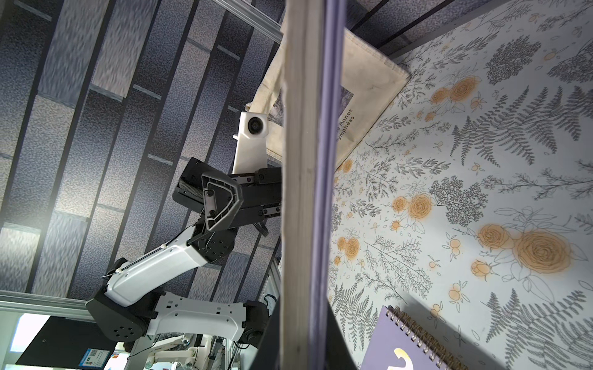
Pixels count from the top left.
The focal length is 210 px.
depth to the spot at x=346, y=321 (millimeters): 410
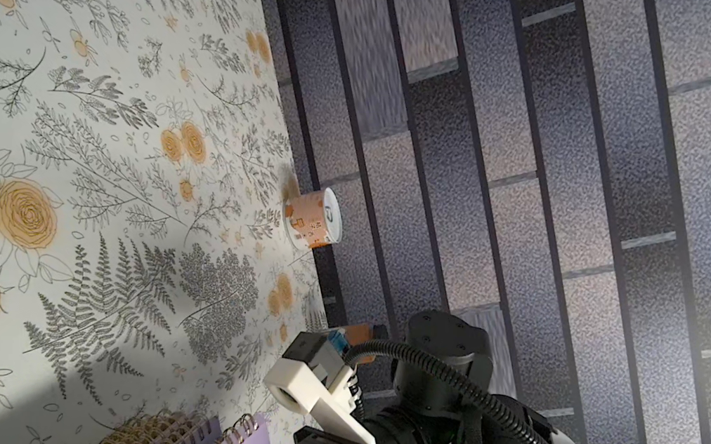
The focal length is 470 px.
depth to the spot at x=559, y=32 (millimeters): 730
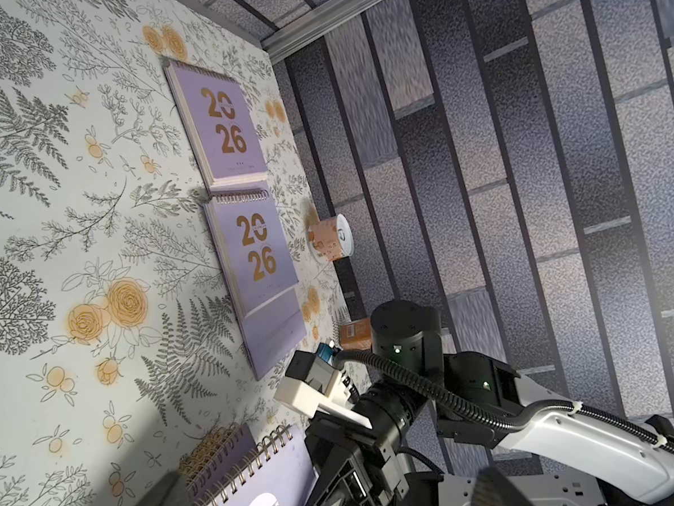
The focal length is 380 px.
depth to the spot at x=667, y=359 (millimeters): 694
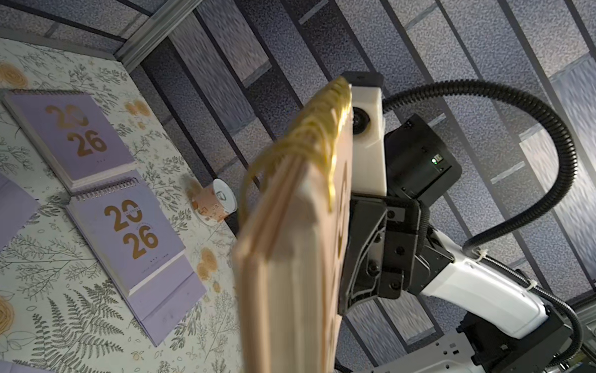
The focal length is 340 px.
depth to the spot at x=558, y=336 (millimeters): 428
